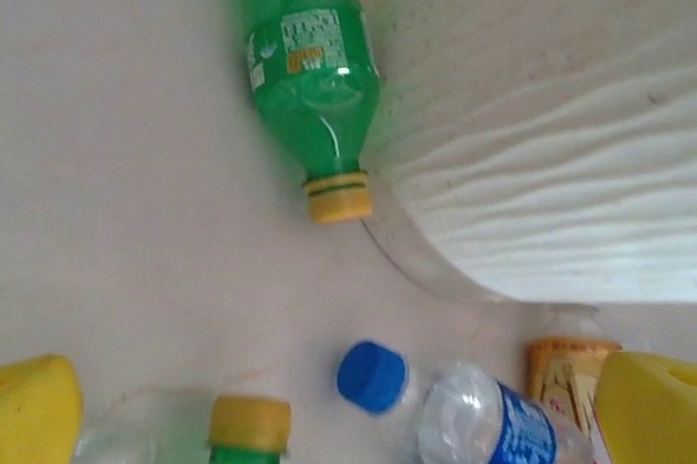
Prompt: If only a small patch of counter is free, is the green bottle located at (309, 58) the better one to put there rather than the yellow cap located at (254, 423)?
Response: no

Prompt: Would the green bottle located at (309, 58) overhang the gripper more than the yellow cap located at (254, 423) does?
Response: yes

